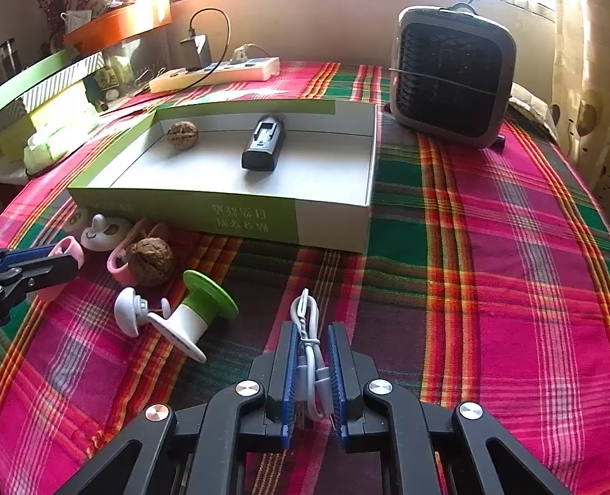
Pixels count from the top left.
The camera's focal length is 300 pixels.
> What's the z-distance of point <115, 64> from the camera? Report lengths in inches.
18.4 inches
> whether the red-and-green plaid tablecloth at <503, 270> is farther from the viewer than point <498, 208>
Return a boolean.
false
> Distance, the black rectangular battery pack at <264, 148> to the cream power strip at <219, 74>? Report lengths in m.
0.322 meters
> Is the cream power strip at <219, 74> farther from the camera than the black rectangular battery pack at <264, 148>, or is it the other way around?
the cream power strip
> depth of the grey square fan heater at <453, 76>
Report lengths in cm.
20.5 centimeters
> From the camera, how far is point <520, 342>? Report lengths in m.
0.122 meters
